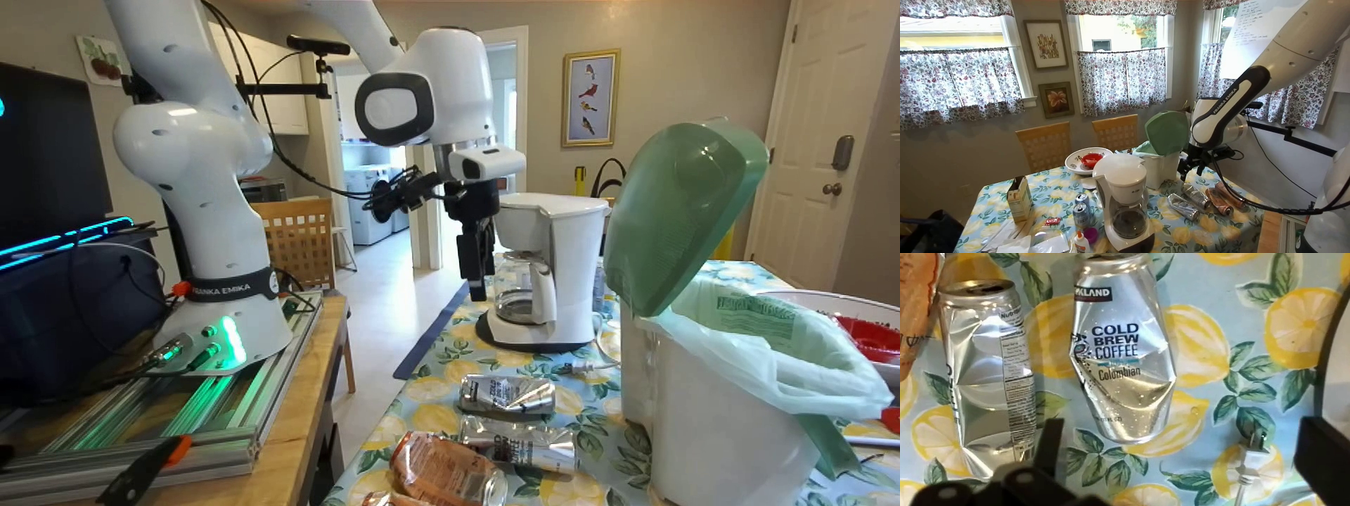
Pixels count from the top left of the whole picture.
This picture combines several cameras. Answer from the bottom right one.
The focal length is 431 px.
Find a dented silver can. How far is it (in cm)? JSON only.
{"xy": [1124, 347], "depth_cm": 32.2}
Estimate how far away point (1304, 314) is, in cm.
36.9
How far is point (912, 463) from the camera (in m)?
0.399
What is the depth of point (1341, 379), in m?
0.359
